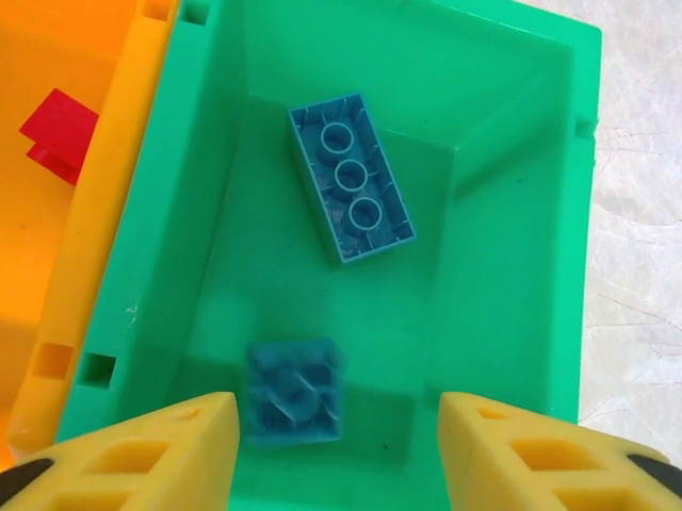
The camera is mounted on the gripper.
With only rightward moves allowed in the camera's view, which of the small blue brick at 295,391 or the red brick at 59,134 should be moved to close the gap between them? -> the red brick
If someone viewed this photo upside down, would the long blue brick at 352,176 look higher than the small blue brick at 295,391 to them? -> no
